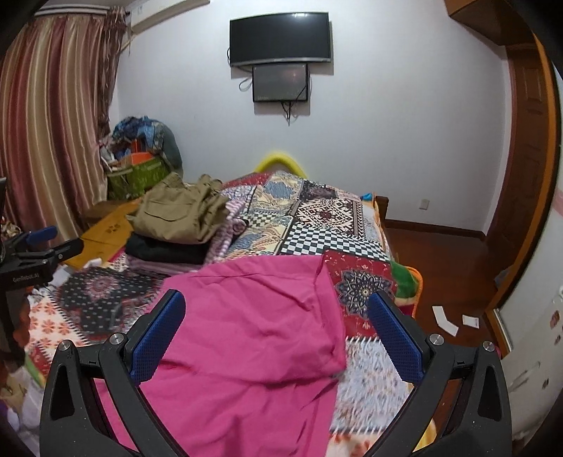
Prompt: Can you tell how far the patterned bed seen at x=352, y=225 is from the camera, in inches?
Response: 23.7

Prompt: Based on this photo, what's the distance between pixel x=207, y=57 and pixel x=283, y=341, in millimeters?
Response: 1918

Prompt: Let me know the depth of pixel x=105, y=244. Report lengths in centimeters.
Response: 66.7

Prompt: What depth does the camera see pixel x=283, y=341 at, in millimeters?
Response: 280

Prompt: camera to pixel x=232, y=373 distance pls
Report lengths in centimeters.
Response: 20.8

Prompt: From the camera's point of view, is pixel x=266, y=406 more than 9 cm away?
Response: yes

